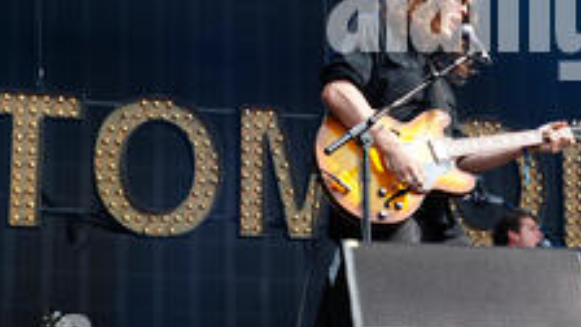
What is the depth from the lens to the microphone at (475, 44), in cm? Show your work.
Edges: (463, 23), (488, 64)
Real size across the line of sight ~ 12.1 cm
Apparent size = sqrt((488 - 463)**2 + (64 - 23)**2) = 48 px
Focal length ~ 1810 px
Distance = focal length * real size / apparent size = 1810 * 12.1 / 48 = 456.3 cm
